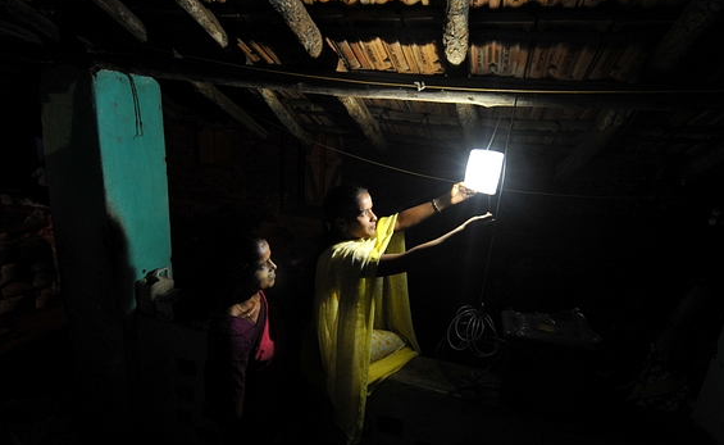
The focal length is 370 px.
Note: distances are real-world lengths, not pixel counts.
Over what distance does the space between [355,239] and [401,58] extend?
1.70m

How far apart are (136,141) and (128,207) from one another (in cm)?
69

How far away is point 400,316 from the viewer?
351cm

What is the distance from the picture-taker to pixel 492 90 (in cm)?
305

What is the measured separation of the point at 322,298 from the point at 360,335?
1.33 feet

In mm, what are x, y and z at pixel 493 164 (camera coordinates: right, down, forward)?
(1032, -449, 2906)

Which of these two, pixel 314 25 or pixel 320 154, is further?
pixel 320 154

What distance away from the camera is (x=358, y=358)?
9.00 feet

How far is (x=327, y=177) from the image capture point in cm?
804

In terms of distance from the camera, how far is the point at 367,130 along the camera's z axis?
5.48 m

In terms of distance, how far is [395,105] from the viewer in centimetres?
478

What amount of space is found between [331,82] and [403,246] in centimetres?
168

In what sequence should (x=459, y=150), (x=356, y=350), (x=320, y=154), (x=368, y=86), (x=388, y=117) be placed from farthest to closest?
(x=320, y=154) > (x=459, y=150) > (x=388, y=117) > (x=368, y=86) > (x=356, y=350)

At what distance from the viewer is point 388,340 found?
3.40 m

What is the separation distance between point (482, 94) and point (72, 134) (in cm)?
382

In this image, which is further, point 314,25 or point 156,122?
point 156,122

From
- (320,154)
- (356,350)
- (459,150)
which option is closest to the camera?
(356,350)

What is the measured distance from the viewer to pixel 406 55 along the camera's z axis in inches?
128

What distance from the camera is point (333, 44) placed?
3.29m

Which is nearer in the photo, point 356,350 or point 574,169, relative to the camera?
point 356,350

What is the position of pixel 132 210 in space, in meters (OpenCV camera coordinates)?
(-2.44, -0.12, 3.80)

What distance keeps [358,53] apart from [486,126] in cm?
227

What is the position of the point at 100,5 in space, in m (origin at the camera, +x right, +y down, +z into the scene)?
(-2.18, -1.80, 2.97)
